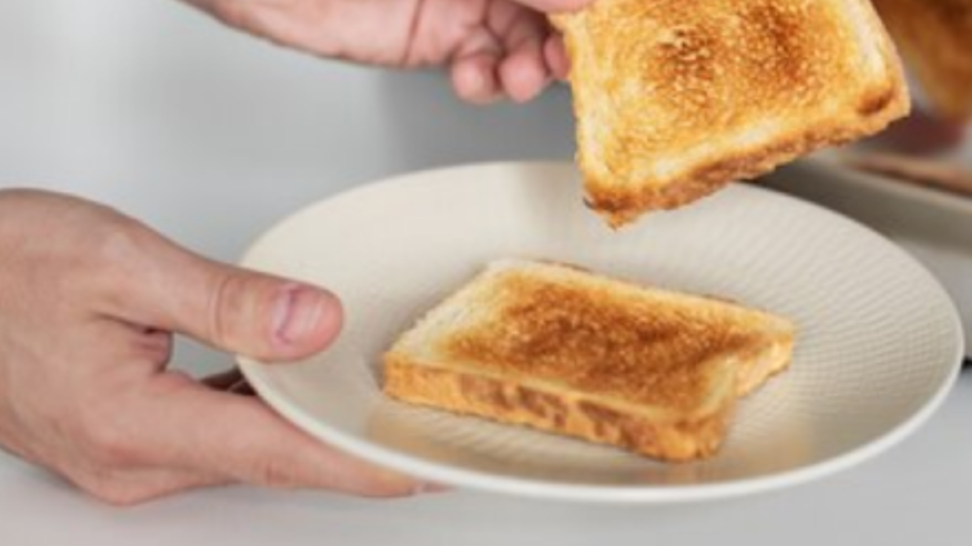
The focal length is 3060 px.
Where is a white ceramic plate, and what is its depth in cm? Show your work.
Location: (692, 250)
Edges: (248, 264), (964, 350)
Apparent size = √((964 − 248)² + (350 − 264)²) = 721 px
True size ≈ 21.8 cm
Depth = focal length × true size ÷ apparent size = 3060 × 21.8 ÷ 721 = 92.5 cm
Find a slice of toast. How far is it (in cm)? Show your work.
Location: (590, 357)
Edges: (392, 348), (780, 370)
Apparent size = √((780 − 392)² + (370 − 348)²) = 389 px
True size ≈ 11.3 cm
Depth = focal length × true size ÷ apparent size = 3060 × 11.3 ÷ 389 = 88.9 cm
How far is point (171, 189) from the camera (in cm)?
117.6
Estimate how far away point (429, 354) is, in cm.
87.4
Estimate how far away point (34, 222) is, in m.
0.90
